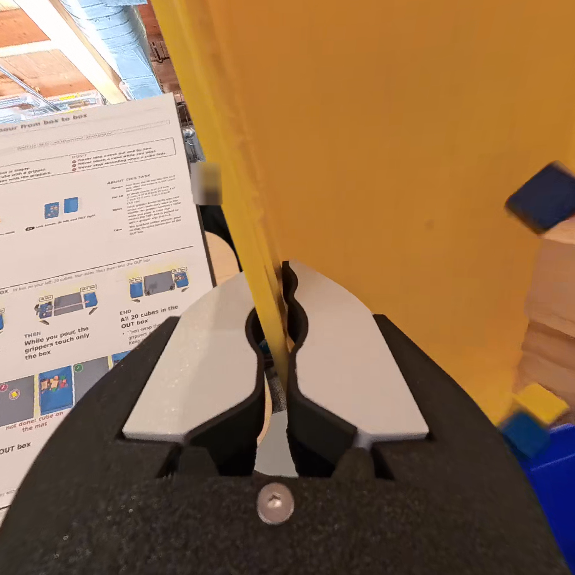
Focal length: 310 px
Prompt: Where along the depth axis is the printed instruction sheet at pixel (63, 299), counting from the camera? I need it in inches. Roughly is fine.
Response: 12

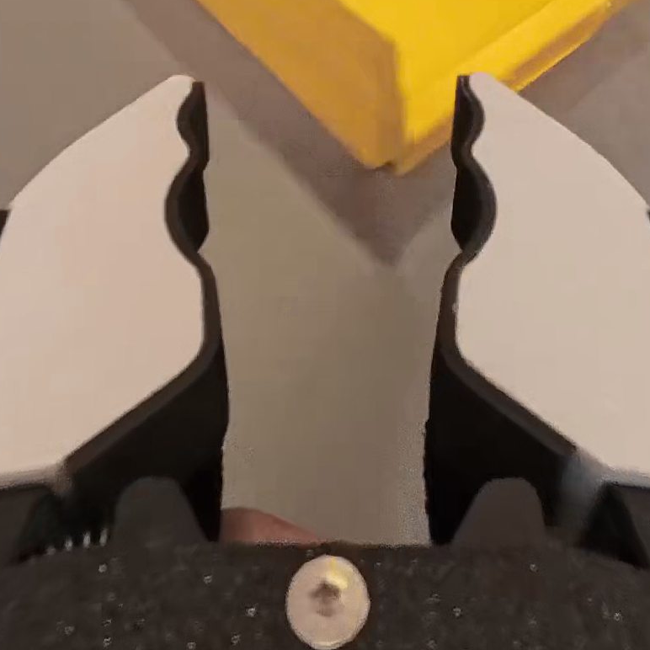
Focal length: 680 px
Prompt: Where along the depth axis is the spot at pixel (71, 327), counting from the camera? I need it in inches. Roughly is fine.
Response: 3

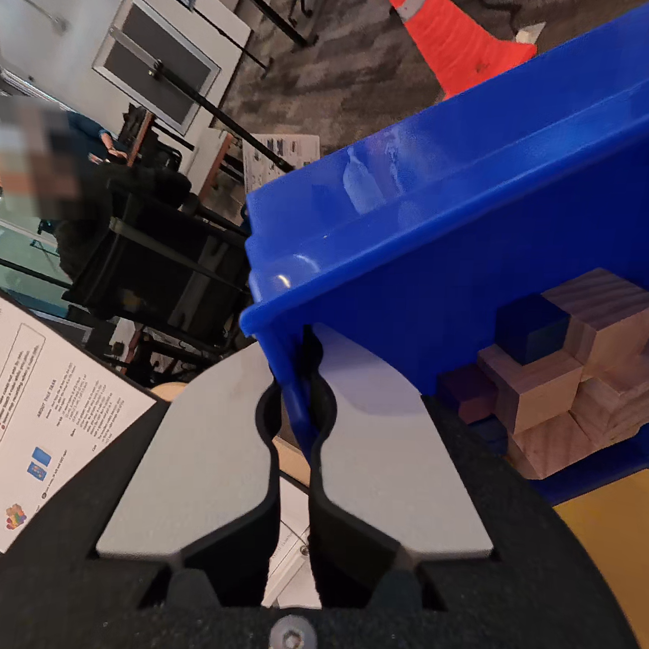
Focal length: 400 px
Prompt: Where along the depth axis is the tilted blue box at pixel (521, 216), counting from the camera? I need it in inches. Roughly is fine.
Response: 8

